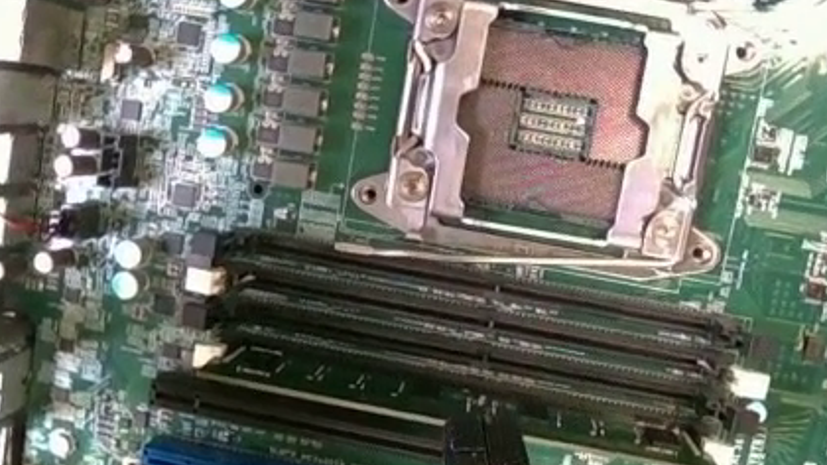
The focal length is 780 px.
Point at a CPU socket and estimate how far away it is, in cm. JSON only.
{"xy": [560, 99], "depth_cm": 21.0}
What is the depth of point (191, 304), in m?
0.212
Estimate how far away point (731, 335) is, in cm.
20.1
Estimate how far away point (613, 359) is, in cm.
21.5
